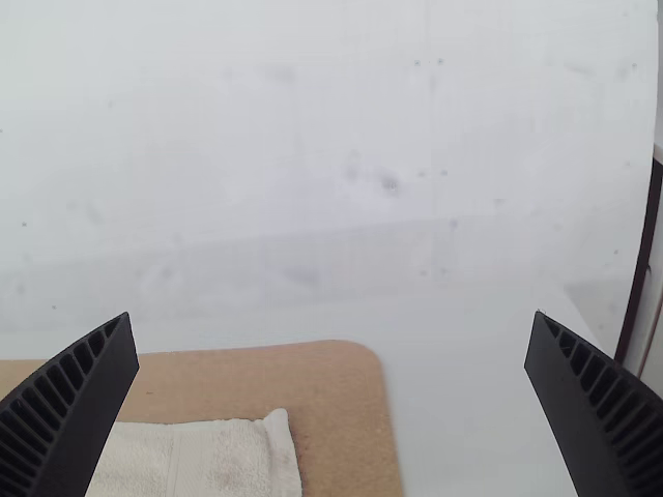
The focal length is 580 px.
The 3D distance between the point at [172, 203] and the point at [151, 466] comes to 43 cm.
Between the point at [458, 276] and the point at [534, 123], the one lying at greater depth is the point at [458, 276].
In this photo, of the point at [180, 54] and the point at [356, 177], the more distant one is the point at [356, 177].
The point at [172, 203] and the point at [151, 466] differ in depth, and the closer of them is the point at [151, 466].
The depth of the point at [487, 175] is 72 cm.
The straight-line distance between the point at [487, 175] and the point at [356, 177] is 17 cm.
